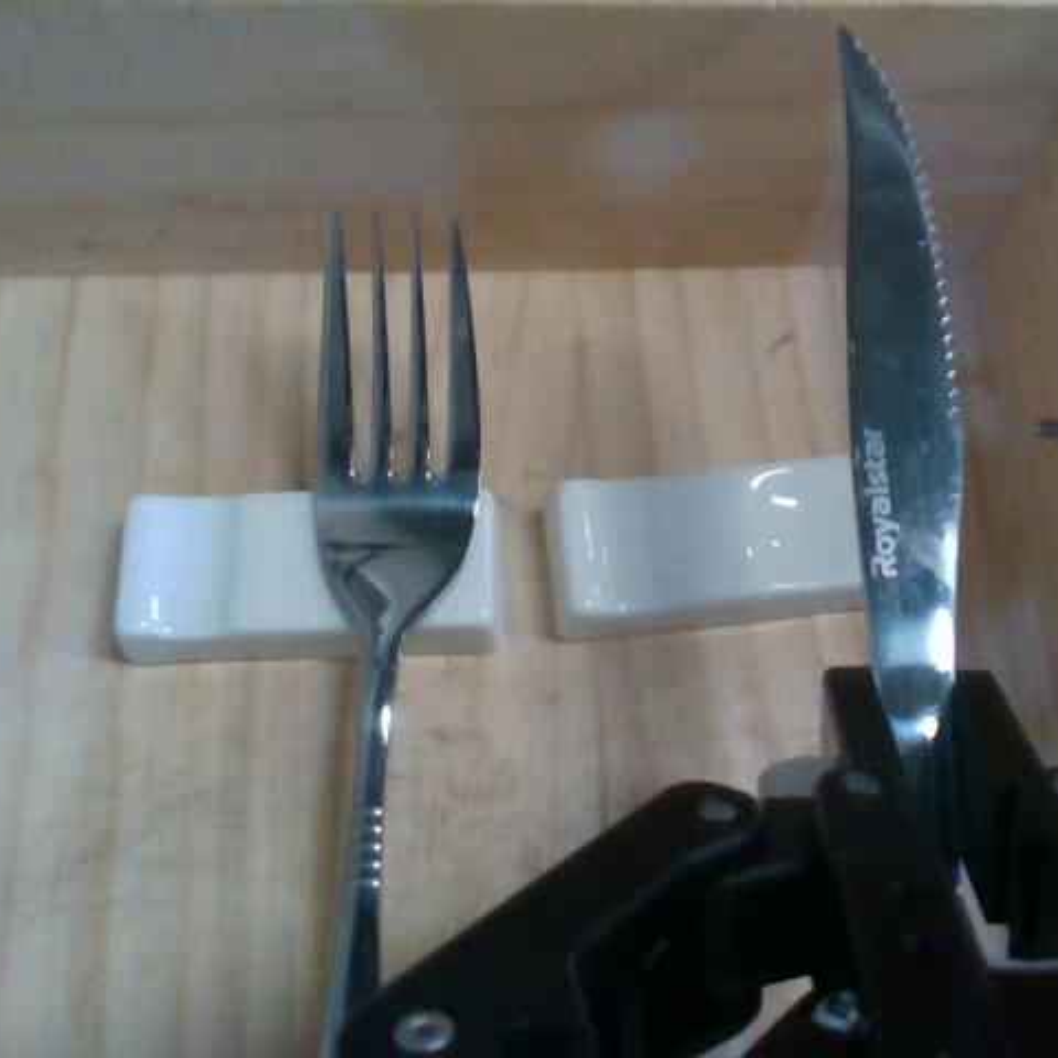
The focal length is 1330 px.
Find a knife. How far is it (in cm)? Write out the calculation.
Location: (902, 441)
Edges: (852, 449), (963, 445)
Apparent size = √((963 - 852)² + (449 - 445)²) = 111 px
Real size ≈ 1.5 cm
Distance = focal length · real size / apparent size = 1330 · 1.5 / 111 = 18.0 cm
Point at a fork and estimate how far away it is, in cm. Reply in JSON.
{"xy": [395, 510], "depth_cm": 26.6}
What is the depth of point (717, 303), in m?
0.322
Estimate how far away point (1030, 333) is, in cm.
29.6
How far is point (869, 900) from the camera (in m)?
0.113
